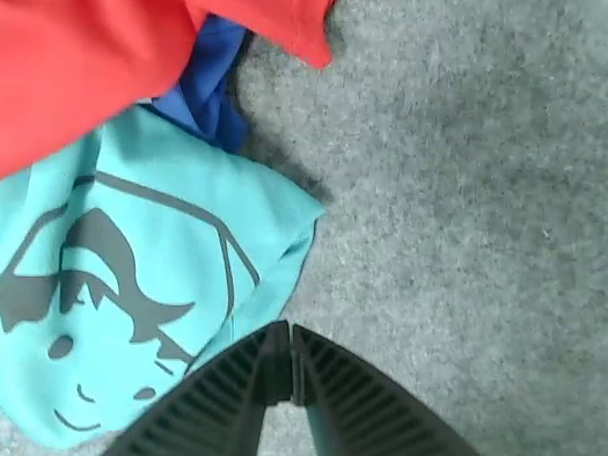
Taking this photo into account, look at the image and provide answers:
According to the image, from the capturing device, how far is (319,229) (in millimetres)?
248

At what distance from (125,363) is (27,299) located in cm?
4.6

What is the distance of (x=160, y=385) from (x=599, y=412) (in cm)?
20.2

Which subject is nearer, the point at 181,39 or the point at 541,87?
the point at 181,39

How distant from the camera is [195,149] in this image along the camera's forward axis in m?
0.21

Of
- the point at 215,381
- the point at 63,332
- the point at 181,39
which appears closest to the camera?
the point at 215,381

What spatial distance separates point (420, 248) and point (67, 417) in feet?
0.56

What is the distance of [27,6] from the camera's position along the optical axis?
0.18 metres

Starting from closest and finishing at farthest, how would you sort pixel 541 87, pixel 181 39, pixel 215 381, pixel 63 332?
pixel 215 381
pixel 181 39
pixel 63 332
pixel 541 87

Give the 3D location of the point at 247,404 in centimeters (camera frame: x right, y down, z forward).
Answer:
(-1.1, 3.4, 9.9)

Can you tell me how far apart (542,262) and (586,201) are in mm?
34

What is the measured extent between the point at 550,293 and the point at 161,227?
0.581 ft

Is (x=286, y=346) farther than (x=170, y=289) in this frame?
No

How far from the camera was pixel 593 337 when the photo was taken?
240 mm

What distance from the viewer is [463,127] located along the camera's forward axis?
241 mm

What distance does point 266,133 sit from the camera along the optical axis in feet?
0.82

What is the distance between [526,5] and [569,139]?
0.06 metres

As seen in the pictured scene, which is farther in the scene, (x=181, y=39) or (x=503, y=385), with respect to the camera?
(x=503, y=385)

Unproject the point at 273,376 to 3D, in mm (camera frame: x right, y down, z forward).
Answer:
(-7, 34, 118)

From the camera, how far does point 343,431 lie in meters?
0.09

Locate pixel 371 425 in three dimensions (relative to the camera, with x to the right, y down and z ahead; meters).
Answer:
(0.012, 0.035, 0.092)

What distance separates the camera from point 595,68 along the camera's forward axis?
23.4 centimetres

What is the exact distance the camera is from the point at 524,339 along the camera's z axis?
24.3 cm
